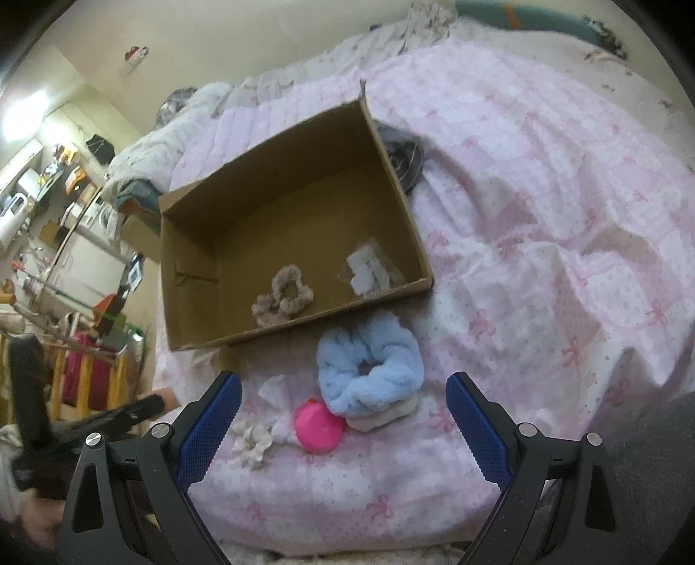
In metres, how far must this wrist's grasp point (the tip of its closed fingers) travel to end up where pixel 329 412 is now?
0.107

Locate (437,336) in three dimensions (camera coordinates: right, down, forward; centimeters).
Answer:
(7.7, 3.0, 21.4)

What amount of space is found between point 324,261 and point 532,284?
219 mm

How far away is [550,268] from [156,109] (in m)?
1.979

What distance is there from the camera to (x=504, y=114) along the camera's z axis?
295 mm

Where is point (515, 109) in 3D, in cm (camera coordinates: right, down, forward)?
(27.3, -30.8, 28.0)

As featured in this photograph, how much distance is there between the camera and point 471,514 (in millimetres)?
142

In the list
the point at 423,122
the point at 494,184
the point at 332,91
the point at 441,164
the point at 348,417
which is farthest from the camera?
the point at 332,91

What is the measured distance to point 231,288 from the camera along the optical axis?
1.142 ft

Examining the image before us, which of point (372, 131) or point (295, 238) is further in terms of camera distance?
point (295, 238)

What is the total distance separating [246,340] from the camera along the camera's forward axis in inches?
11.86

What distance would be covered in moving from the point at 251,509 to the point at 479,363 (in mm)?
264

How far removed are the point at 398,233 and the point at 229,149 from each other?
0.622 m

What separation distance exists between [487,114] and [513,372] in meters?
0.400

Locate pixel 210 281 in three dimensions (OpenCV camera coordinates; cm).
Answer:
(-19.1, -2.8, 34.3)

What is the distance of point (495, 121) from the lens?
29.7 centimetres

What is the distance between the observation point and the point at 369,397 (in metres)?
0.178

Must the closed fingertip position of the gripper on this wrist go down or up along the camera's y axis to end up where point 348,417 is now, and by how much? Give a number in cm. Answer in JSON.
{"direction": "down", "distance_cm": 5.3}

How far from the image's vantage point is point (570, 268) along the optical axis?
0.541 feet

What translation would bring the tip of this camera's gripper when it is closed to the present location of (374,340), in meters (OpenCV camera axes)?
(0.022, -0.005, 0.079)

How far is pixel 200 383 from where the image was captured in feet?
1.011

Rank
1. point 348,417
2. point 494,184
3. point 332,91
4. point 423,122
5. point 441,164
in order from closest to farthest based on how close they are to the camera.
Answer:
point 348,417 → point 494,184 → point 441,164 → point 423,122 → point 332,91

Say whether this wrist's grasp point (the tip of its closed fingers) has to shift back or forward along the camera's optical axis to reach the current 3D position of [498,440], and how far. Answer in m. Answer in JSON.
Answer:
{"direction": "back", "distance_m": 0.066}

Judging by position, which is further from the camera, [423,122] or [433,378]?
[423,122]

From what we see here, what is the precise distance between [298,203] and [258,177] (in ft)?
0.213

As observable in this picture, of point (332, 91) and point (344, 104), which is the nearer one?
point (344, 104)

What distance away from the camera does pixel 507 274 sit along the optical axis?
20.4 cm
